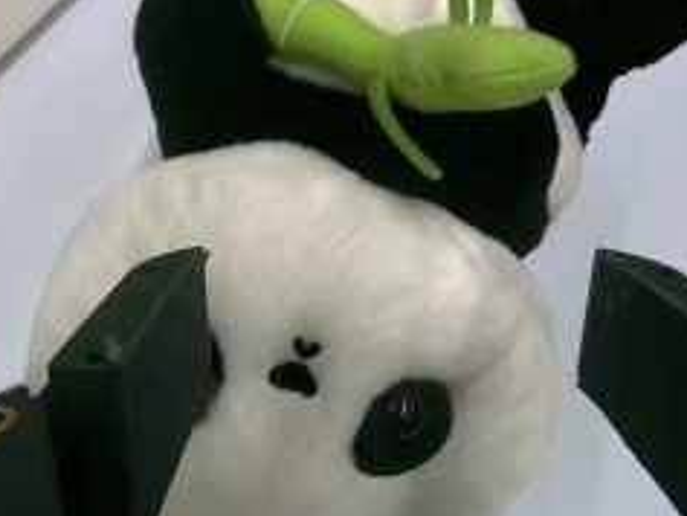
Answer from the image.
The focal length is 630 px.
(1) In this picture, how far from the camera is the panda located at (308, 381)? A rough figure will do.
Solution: 13 centimeters.
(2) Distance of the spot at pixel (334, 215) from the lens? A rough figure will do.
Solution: 13 centimeters.
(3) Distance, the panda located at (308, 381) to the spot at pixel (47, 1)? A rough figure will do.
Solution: 26 centimeters.
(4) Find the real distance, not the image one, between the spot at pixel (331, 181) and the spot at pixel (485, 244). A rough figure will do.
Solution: 4 centimeters.
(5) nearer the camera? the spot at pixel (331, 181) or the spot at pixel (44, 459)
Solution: The spot at pixel (44, 459).
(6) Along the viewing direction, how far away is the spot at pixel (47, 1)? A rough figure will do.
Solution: 30 centimeters.
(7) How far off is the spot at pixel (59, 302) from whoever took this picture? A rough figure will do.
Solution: 14 centimeters.
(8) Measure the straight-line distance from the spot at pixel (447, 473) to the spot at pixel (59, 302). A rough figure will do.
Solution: 10 centimeters.
